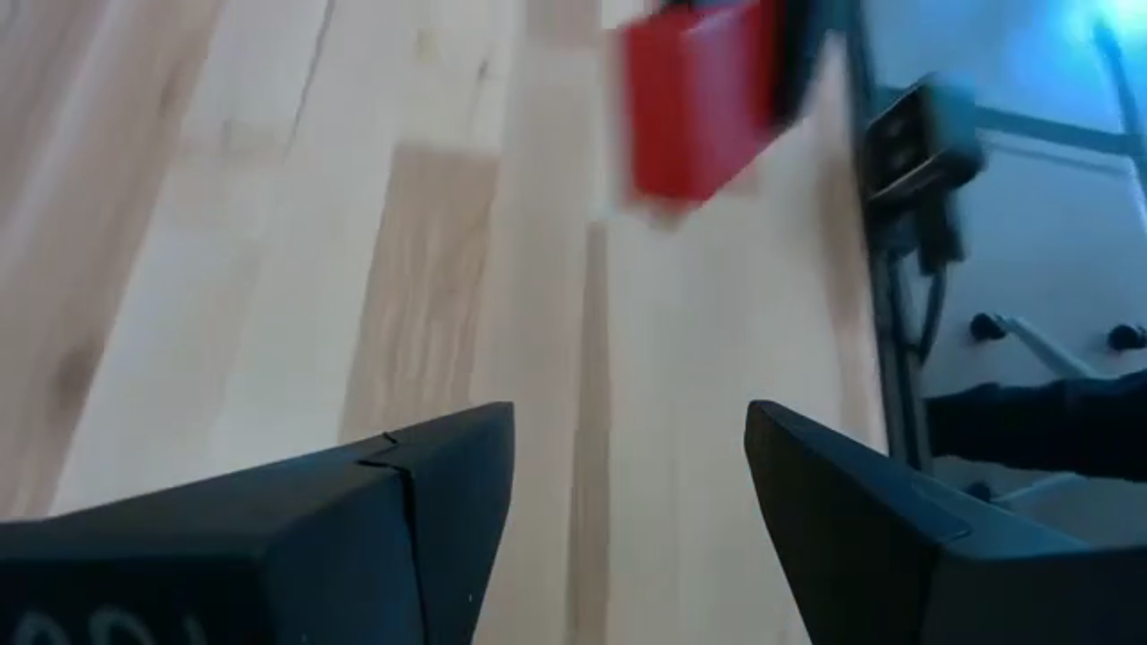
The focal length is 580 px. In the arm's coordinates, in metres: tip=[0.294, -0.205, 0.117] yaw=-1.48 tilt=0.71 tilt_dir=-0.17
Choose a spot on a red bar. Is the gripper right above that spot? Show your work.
Red bar: pixel (699, 97)
Where the gripper would land: (535, 481)
Offset right in the image ~ 0.003 m
Offset up in the image ~ 0.050 m
Image right, in the arm's axes = (cos(yaw), sin(yaw)) = (cos(-1.48), sin(-1.48)) = (0.091, -0.996)
Image up, in the arm's axes = (-sin(yaw), cos(yaw)) = (0.996, 0.091)
Move = offset right * image right + offset up * image up = 0.003 * (0.091, -0.996) + 0.050 * (0.996, 0.091) = (0.050, 0.002) m
Goal = tip + move = (0.294, -0.205) + (0.050, 0.002) = (0.344, -0.203) m
Length of the move = sqrt(0.050**2 + 0.002**2) = 0.050 m
Lined up (within 0.02 m)? 0.050 >= 0.02, so no
